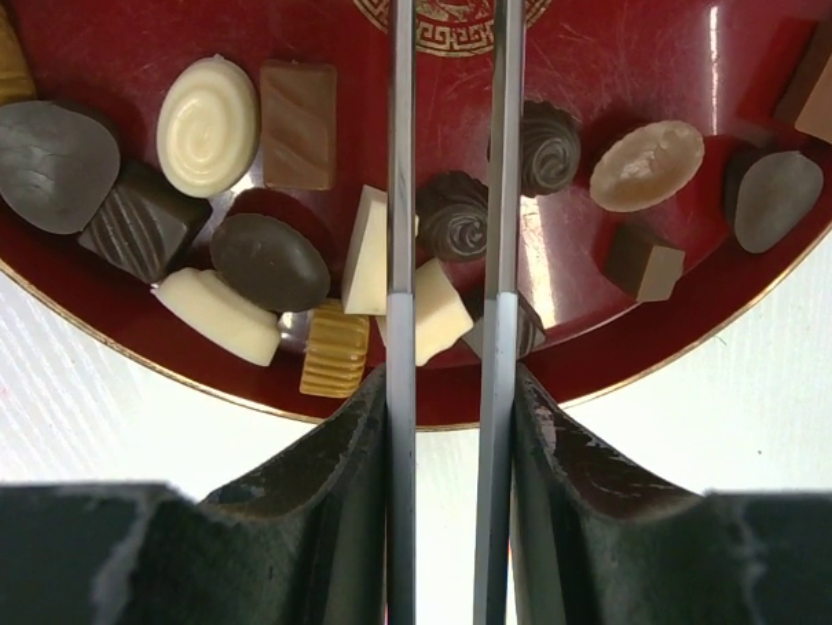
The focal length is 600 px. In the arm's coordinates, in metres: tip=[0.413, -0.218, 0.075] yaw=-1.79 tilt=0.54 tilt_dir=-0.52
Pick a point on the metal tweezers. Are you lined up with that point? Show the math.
Metal tweezers: pixel (491, 527)
Going straight down, the gripper lands at: (432, 318)
Gap right in the picture ≈ 0.000 m
Gap up in the picture ≈ -0.009 m
Picture right, in the arm's axes = (cos(yaw), sin(yaw)) = (cos(-1.79), sin(-1.79)) = (-0.217, -0.976)
Picture up, in the arm's axes = (-sin(yaw), cos(yaw)) = (0.976, -0.217)
Move = gap right * picture right + gap up * picture up = 0.000 * (-0.217, -0.976) + (-0.009) * (0.976, -0.217) = (-0.009, 0.002) m
Target = tip + move = (0.413, -0.218) + (-0.009, 0.002) = (0.404, -0.216) m
Distance to move = sqrt((-0.009)^2 + 0.002^2) = 0.009 m
Lined up (within 0.02 m)? 0.009 < 0.02, so yes
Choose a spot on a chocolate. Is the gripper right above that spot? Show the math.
Chocolate: pixel (50, 156)
Going straight down, the gripper lands at: (432, 318)
Gap right in the picture ≈ -0.096 m
Gap up in the picture ≈ 0.051 m
Picture right, in the arm's axes = (cos(yaw), sin(yaw)) = (cos(-1.79), sin(-1.79)) = (-0.217, -0.976)
Picture up, in the arm's axes = (-sin(yaw), cos(yaw)) = (0.976, -0.217)
Move = gap right * picture right + gap up * picture up = -0.096 * (-0.217, -0.976) + 0.051 * (0.976, -0.217) = (0.071, 0.083) m
Target = tip + move = (0.413, -0.218) + (0.071, 0.083) = (0.484, -0.135) m
Distance to move = sqrt(0.071^2 + 0.083^2) = 0.109 m
Lined up (within 0.02 m)? 0.109 >= 0.02, so no
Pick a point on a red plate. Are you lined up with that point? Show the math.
Red plate: pixel (662, 43)
Going straight down, the gripper lands at: (432, 318)
Gap right in the picture ≈ 0.077 m
Gap up in the picture ≈ 0.078 m
Picture right, in the arm's axes = (cos(yaw), sin(yaw)) = (cos(-1.79), sin(-1.79)) = (-0.217, -0.976)
Picture up, in the arm's axes = (-sin(yaw), cos(yaw)) = (0.976, -0.217)
Move = gap right * picture right + gap up * picture up = 0.077 * (-0.217, -0.976) + 0.078 * (0.976, -0.217) = (0.059, -0.092) m
Target = tip + move = (0.413, -0.218) + (0.059, -0.092) = (0.472, -0.310) m
Distance to move = sqrt(0.059^2 + (-0.092)^2) = 0.109 m
Lined up (within 0.02 m)? 0.109 >= 0.02, so no
